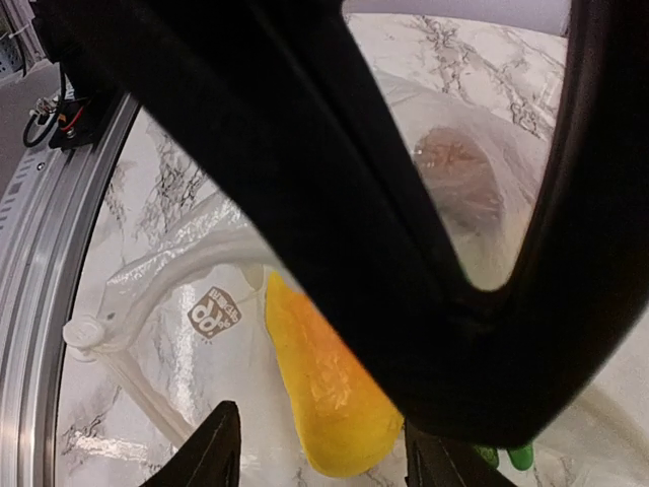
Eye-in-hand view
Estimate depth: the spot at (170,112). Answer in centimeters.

2.8cm.

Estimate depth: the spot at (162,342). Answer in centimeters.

18.5cm.

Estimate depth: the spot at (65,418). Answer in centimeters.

15.6cm.

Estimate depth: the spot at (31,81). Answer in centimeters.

39.5cm.

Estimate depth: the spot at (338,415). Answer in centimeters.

12.3cm.

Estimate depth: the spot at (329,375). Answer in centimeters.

13.1cm.

